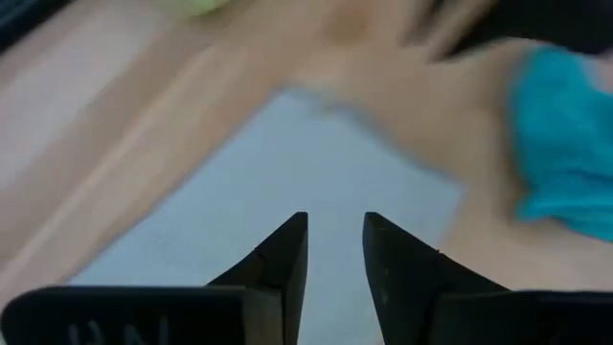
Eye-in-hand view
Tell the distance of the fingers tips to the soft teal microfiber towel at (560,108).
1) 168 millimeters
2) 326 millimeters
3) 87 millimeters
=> 2
